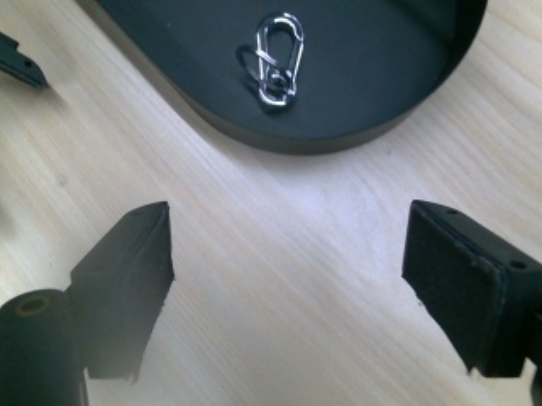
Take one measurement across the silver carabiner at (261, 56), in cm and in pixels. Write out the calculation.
Physical size ≈ 3.2 cm
Endpoints: (237, 53), (299, 62)
Size in the image = √((299 - 237)² + (62 - 53)²) = 63 px
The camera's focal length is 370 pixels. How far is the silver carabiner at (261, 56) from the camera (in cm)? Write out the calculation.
Distance = focal length × physical size / size in the image = 370 × 3.2 / 63 = 18.8 cm
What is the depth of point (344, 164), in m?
0.18
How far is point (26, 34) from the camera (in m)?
0.20
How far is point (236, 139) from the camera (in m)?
0.18
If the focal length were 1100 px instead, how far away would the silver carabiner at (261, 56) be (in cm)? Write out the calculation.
Distance = focal length × physical size / size in the image = 1100 × 3.2 / 63 = 55.9 cm
